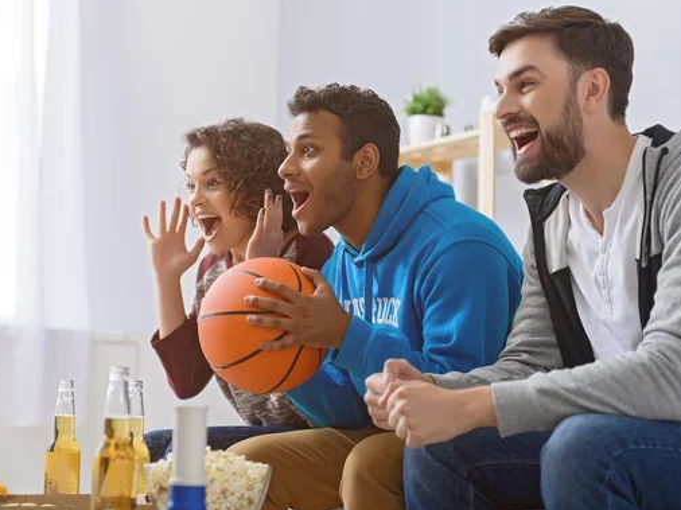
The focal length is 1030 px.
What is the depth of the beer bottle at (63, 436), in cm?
202.7
